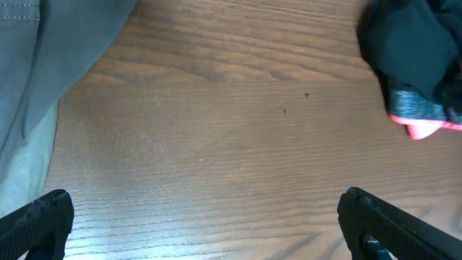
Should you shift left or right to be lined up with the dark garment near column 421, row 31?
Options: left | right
right
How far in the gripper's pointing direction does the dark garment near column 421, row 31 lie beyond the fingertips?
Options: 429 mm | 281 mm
281 mm
